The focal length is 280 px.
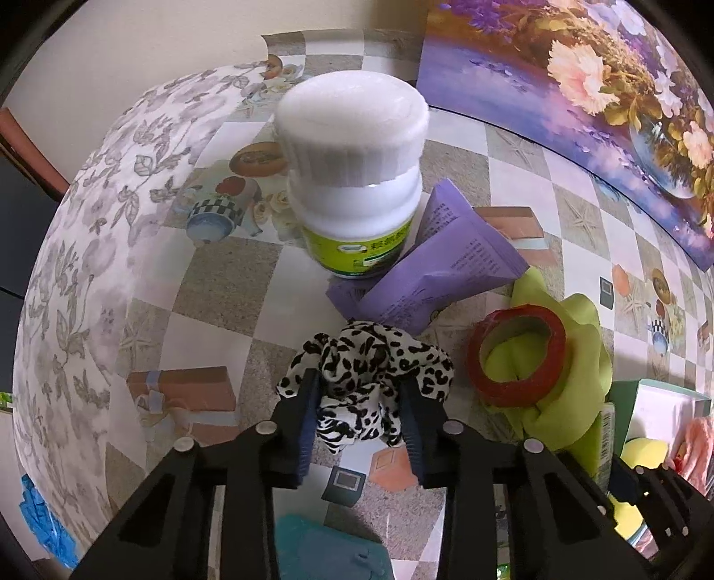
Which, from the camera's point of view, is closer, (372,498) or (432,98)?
(372,498)

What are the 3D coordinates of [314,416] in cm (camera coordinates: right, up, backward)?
(-1.6, -4.3, -10.0)

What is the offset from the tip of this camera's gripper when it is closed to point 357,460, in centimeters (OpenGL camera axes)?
(0.1, -5.1, -0.5)

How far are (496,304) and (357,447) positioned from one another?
11.9 cm

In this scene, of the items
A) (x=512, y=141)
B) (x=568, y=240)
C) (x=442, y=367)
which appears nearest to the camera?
(x=442, y=367)

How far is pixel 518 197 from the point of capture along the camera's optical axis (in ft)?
0.580

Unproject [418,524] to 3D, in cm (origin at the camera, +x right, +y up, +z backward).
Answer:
(3.8, -13.1, -12.3)

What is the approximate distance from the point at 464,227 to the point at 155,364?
206 mm

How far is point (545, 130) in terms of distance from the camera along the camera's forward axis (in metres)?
0.179

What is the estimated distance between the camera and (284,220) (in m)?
0.173

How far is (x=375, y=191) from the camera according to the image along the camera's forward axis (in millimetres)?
85

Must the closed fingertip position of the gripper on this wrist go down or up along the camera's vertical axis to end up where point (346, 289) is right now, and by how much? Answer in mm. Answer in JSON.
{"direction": "up", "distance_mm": 44}

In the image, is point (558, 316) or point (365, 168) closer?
point (365, 168)

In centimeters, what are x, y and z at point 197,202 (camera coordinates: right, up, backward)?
(-12.6, 8.3, -18.1)

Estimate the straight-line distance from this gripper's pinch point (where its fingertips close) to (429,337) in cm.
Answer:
5.1

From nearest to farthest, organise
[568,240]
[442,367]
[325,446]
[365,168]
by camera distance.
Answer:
[365,168] → [442,367] → [325,446] → [568,240]

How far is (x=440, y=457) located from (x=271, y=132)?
25.7cm

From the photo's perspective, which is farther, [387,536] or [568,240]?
[568,240]

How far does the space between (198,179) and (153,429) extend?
7.90 inches

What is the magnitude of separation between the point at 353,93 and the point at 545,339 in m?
0.138

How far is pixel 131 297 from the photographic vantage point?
0.161 m

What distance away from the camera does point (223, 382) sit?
14.7 cm

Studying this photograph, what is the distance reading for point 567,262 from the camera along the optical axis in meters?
0.163

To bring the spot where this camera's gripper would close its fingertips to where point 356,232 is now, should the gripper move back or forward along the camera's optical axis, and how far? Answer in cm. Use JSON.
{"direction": "back", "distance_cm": 2.9}

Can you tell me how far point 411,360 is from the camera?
0.378 feet

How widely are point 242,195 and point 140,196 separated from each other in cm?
12.5

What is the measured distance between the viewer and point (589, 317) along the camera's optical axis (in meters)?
0.113
